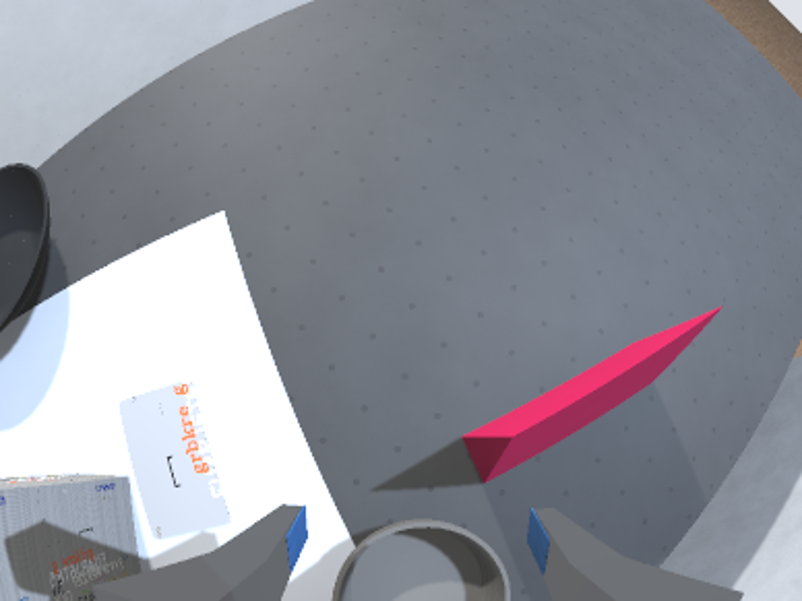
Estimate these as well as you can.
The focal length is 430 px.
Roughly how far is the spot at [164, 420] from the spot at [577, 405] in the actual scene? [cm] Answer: 22.1
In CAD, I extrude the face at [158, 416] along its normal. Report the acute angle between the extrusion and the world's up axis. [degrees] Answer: 0
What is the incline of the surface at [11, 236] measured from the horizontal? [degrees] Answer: 1
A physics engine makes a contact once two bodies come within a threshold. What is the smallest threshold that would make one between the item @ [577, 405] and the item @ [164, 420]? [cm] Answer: 14.0
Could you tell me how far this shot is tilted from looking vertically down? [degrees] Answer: 18
